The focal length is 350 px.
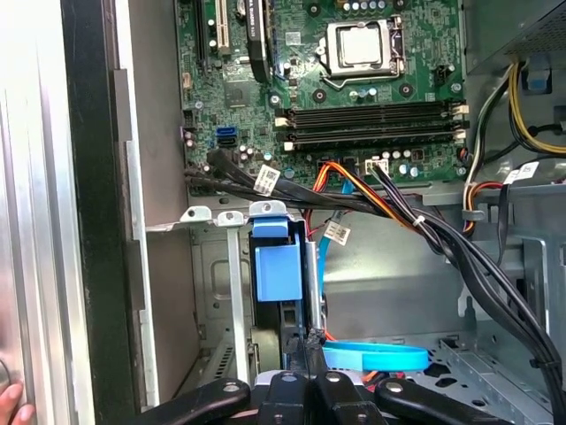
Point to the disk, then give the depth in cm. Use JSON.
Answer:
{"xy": [284, 320], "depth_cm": 17.4}

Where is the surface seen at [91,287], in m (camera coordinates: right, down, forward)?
(-0.084, 0.031, 0.151)

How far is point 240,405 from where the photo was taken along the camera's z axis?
0.105 meters

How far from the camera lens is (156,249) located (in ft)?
0.777

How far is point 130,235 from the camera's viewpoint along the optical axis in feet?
0.513

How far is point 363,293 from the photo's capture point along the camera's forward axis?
0.328 m

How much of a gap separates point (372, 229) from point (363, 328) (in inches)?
3.66

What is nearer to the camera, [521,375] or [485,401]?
[485,401]

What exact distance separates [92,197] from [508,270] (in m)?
0.334

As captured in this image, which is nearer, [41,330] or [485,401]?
[485,401]

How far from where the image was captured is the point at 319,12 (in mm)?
304

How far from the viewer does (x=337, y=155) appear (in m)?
0.301

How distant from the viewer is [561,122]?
12.28 inches

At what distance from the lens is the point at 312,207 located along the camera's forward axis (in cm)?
25.0

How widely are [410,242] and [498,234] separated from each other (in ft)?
0.296

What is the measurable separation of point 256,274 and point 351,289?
182mm

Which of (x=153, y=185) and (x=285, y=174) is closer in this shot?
(x=153, y=185)

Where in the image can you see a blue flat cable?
[376,357]

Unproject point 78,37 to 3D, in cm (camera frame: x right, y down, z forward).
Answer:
(-8.8, -7.7, 14.9)
